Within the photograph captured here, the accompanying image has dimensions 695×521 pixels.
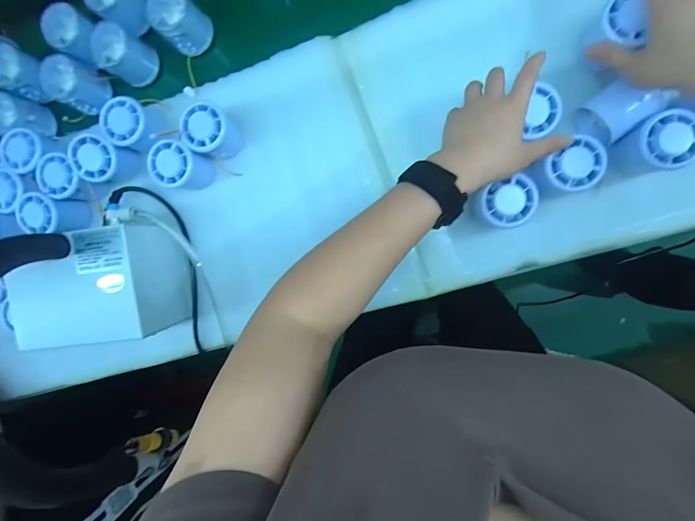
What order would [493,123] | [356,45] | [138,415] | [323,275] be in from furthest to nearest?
[138,415], [356,45], [493,123], [323,275]

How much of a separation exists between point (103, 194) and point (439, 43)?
461mm

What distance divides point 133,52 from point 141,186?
16.9 cm

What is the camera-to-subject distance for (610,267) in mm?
1100

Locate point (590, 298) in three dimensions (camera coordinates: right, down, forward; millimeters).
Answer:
(810, 125, 1163)

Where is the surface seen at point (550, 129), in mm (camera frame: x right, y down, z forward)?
(206, -133, 355)

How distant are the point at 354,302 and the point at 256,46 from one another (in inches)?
17.86

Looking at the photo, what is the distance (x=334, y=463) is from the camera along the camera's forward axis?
0.501 feet

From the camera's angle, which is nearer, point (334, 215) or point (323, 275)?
point (323, 275)

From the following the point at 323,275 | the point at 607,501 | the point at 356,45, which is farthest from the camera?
the point at 356,45

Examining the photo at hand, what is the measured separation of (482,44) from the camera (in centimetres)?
40.6

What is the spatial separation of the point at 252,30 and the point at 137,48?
0.156m

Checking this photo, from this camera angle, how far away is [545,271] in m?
1.146

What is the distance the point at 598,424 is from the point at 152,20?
57.2cm

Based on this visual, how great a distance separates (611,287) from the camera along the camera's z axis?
1.114 metres

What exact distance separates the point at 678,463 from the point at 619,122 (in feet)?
1.112

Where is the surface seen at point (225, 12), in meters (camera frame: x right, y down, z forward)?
(-0.168, -0.340, 0.478)

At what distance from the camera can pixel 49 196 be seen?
438 millimetres

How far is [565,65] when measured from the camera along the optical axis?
1.272 feet

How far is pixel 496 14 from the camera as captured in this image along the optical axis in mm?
399

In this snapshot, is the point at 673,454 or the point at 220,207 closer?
the point at 673,454

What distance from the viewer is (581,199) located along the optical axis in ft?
1.305

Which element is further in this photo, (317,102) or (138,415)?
(138,415)
